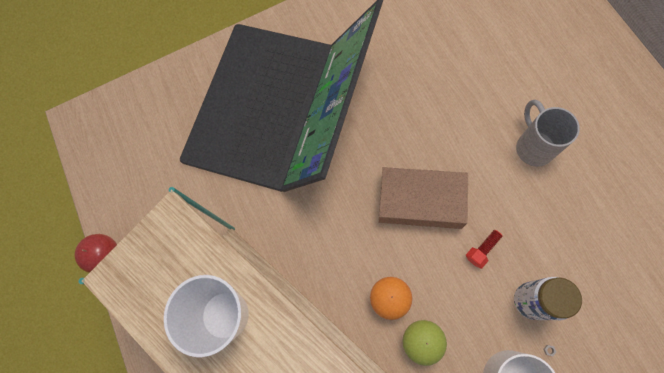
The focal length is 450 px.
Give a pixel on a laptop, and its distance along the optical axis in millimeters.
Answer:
(278, 105), 910 millimeters

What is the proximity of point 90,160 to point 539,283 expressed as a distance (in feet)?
2.84

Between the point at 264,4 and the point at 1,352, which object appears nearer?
the point at 1,352

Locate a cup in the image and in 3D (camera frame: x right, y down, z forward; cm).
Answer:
(204, 315), at (-15.2, 15.4, 54.2)

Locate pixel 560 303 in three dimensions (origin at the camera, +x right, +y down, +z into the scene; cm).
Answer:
(33.2, 17.0, 65.9)

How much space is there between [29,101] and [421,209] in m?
1.91

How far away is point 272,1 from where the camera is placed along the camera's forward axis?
199.5cm

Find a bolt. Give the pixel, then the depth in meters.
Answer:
(483, 249), 0.790 meters

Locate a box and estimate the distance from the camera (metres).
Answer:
(424, 197), 0.794 metres

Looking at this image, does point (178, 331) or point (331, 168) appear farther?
point (331, 168)

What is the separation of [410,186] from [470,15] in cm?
41.4

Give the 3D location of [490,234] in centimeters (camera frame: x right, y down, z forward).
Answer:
(28.1, 8.6, 80.2)

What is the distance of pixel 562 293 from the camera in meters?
0.66

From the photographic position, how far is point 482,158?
0.86 meters

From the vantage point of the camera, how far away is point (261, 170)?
876 millimetres

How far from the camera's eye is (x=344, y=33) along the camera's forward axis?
880 millimetres

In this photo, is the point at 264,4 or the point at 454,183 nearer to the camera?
the point at 454,183

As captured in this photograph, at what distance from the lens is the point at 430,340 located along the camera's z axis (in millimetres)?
717

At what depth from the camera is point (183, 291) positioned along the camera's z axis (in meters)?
0.49

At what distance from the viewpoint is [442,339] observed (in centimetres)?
72.4

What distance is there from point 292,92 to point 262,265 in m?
0.35
